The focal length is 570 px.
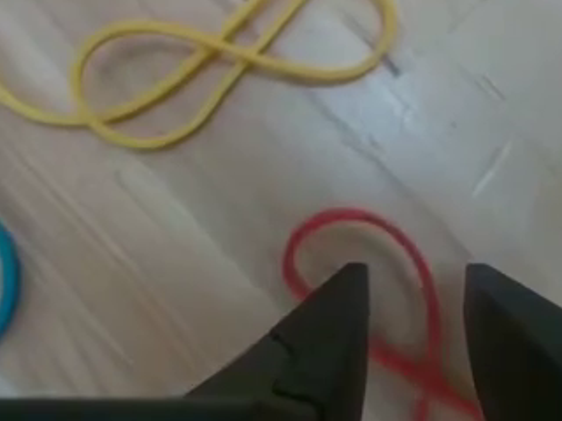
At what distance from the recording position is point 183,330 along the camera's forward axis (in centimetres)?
11.3

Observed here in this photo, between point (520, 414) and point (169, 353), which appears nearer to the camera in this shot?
point (520, 414)

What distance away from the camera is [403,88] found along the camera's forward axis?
0.115 m

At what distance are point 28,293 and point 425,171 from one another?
0.079m

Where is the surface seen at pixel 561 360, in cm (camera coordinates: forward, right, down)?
(6.4, 3.3, 1.8)

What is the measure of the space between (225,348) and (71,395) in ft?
0.094

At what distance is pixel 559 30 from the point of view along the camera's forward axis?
115 mm

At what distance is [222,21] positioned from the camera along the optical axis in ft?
0.384

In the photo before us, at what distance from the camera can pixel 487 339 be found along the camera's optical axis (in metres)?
0.088

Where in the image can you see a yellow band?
(178, 27)

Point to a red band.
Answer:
[401, 239]

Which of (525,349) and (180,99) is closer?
(525,349)

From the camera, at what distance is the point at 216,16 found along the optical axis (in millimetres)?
117

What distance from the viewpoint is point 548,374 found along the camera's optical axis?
0.066 meters

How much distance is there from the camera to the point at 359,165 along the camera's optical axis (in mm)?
114

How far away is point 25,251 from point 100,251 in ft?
0.045

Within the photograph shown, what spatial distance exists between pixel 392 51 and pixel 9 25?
76 millimetres

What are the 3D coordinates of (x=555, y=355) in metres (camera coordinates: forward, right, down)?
(0.066, 0.033, 0.018)
